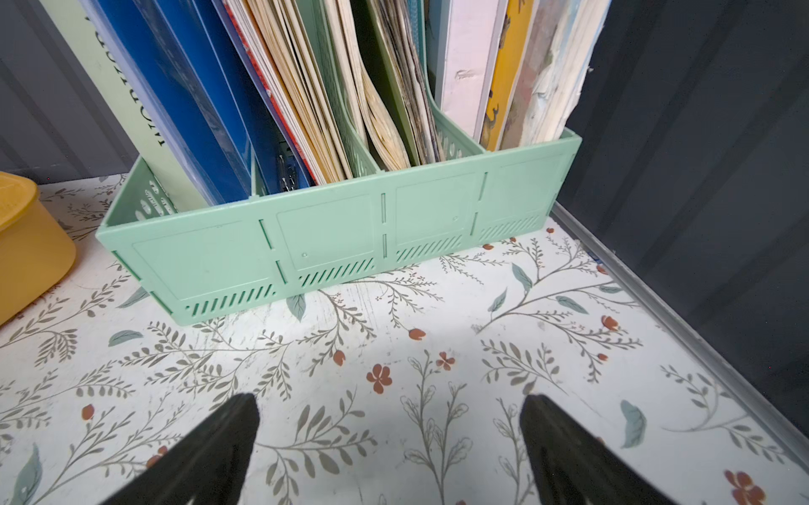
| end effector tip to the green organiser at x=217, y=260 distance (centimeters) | 16 |
